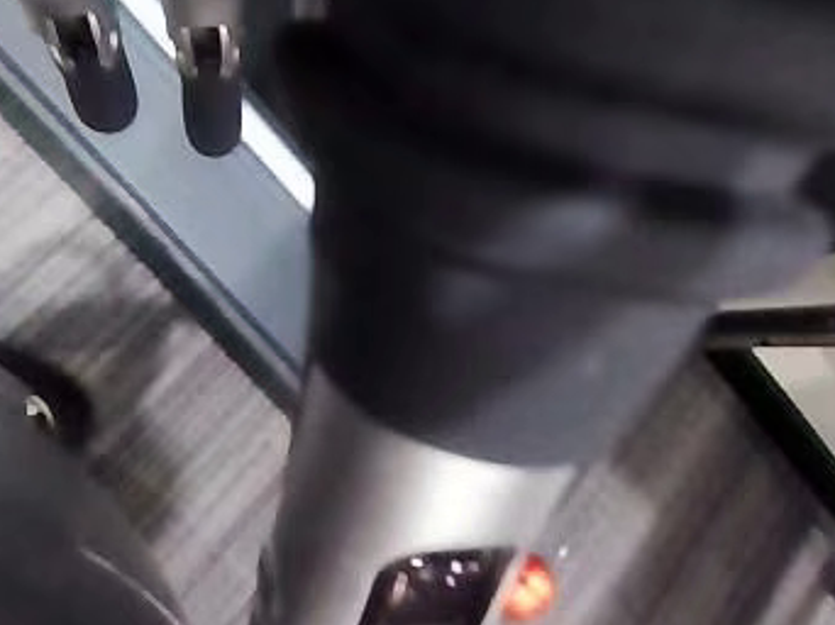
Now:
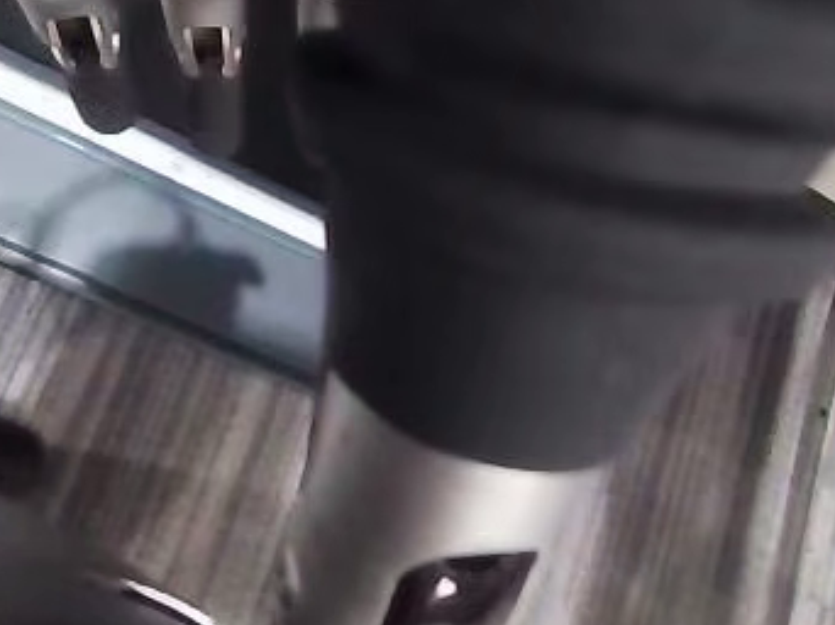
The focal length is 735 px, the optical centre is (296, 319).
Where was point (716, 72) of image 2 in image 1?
on the gripper
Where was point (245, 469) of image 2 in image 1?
[253, 508]
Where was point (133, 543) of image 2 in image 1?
[127, 534]
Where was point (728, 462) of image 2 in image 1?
out of view
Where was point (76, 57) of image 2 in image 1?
on the gripper
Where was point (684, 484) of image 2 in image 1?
out of view
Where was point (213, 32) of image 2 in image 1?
on the gripper
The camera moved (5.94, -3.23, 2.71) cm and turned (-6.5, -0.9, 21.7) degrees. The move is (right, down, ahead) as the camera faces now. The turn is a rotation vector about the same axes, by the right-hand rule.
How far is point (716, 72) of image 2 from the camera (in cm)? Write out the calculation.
Match in image 1: it moves with the camera, so can't triangulate
Depth by eye ~ 5.3 cm
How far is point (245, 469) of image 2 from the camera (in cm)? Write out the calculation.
Match in image 1: (253, 508)
Lens distortion: small
With the camera's turn undone = (253, 508) rotated by (6.5, 0.9, -21.7) degrees = (321, 423)
Parallax in x = 321 - 245 = 76 px
Pixels from centre = 321 - 296 = 25 px
Depth = (focal length * move right - pixels from centre * move ahead) / parallax = (735 * 5.94 - 25 * 2.71) / 76 = (4365.9 - 67.75) / 76 = 4298.15 / 76 = 56.6 cm
